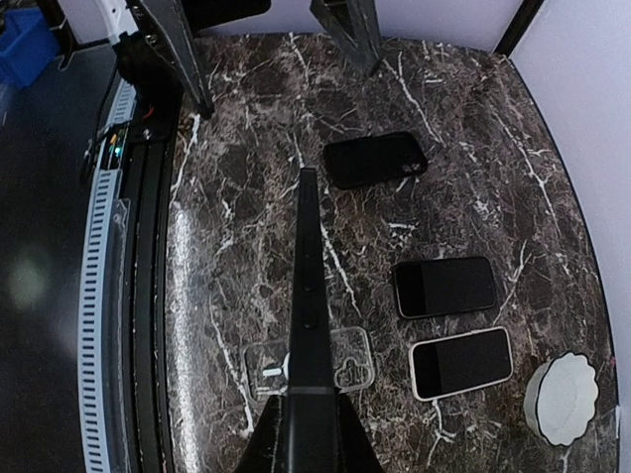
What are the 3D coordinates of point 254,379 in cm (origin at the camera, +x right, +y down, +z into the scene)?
(-7.1, 16.7, 36.9)

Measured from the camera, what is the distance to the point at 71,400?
1.064 feet

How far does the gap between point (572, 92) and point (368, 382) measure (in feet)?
2.167

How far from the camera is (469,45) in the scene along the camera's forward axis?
685 mm

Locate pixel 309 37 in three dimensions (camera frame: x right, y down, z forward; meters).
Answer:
(-0.011, -0.387, 0.584)

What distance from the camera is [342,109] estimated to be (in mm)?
520

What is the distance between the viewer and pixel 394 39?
609 mm

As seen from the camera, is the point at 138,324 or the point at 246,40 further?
the point at 246,40

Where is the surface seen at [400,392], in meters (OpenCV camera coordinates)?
(0.105, 0.191, 0.380)

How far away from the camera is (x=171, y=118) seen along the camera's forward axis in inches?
18.75

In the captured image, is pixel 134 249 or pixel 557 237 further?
pixel 557 237

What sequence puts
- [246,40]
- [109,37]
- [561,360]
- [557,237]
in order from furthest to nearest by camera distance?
[246,40] > [557,237] > [561,360] > [109,37]

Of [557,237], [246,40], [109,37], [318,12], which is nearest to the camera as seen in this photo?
[318,12]

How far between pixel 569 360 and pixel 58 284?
73.4cm

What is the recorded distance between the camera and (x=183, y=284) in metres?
0.399

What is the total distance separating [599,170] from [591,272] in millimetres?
191

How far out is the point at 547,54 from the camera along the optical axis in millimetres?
551

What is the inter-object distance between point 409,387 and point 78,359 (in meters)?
0.423

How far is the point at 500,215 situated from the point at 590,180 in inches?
9.72

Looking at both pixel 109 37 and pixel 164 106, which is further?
pixel 164 106

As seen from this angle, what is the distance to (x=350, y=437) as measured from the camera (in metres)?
0.068

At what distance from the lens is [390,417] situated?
367 mm

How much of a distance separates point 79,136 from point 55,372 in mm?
374
